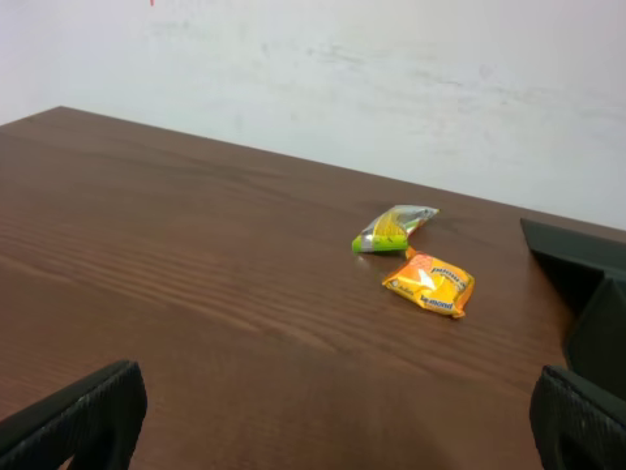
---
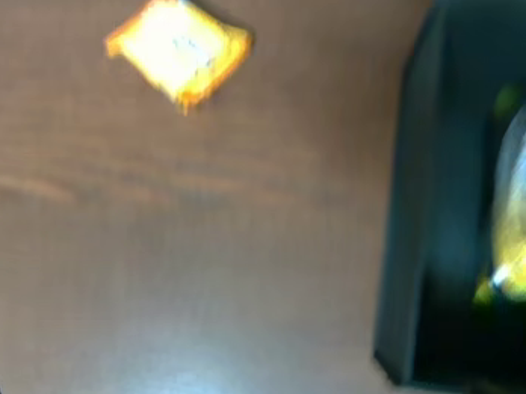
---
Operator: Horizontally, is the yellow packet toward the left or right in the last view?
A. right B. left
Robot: B
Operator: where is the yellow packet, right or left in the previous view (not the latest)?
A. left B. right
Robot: B
